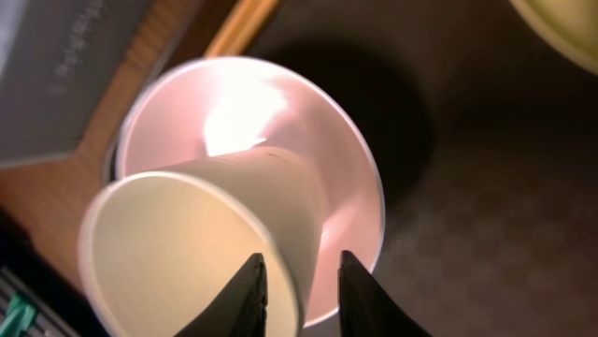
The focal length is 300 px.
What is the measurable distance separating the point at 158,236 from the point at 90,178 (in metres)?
0.137

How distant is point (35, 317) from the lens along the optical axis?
0.802 feet

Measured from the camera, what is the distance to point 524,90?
128 mm

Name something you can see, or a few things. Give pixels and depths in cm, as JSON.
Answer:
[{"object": "pale pink bowl", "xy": [234, 103], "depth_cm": 14.9}, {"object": "small white cup", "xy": [177, 253], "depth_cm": 12.4}]

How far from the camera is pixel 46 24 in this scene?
0.135 meters

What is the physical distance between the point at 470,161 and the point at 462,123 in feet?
0.061

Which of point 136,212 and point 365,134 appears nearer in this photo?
point 136,212

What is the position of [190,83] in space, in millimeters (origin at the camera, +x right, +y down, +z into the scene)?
(-45, -35, 127)

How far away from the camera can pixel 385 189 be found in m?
0.156

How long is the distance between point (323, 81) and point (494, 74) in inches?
2.96

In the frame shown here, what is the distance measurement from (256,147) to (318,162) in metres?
0.033

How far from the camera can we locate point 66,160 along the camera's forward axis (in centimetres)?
21.7

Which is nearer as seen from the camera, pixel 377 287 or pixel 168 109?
pixel 377 287

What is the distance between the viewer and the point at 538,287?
148 millimetres

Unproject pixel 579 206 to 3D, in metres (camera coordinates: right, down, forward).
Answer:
(0.126, 0.018, 0.134)

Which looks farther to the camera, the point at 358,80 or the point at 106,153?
the point at 106,153

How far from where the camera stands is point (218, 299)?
2.68 inches

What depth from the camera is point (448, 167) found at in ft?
0.476
